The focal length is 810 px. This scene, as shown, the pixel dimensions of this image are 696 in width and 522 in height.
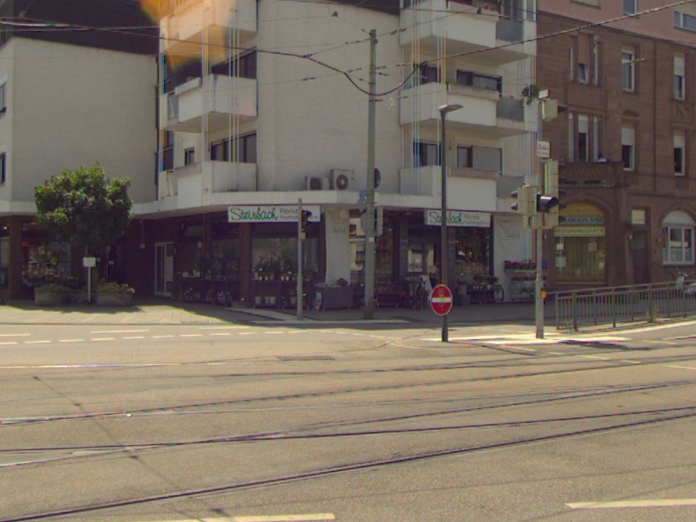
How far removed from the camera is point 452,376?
10788 millimetres

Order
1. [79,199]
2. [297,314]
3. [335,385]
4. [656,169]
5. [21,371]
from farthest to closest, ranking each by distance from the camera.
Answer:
[656,169], [79,199], [297,314], [21,371], [335,385]

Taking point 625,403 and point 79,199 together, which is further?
point 79,199

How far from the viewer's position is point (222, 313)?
23.2 m

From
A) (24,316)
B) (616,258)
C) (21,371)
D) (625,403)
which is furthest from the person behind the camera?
(616,258)

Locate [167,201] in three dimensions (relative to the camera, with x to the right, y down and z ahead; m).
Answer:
(-6.46, -2.03, 28.27)

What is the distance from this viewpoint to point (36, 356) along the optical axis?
12.3m

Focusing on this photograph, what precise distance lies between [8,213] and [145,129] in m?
6.79

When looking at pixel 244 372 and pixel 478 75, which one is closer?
pixel 244 372

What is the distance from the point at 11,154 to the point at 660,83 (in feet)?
95.1

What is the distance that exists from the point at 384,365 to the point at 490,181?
62.2 ft

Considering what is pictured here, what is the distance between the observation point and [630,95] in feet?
123

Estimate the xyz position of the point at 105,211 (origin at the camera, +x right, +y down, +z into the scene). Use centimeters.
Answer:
(-831, -162, 2687)

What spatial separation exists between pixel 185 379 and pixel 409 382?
2.74 metres

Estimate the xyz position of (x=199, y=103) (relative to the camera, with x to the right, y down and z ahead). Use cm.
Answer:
(-489, -497, 2608)

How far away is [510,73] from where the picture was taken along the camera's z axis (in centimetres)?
3288

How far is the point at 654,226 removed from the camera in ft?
126

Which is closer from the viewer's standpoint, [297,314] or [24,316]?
[24,316]

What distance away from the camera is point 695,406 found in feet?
29.5

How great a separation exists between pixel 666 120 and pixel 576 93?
6.10 metres

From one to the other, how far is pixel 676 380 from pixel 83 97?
27459 millimetres

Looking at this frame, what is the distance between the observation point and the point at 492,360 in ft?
41.2

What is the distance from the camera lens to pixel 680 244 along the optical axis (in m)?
40.4
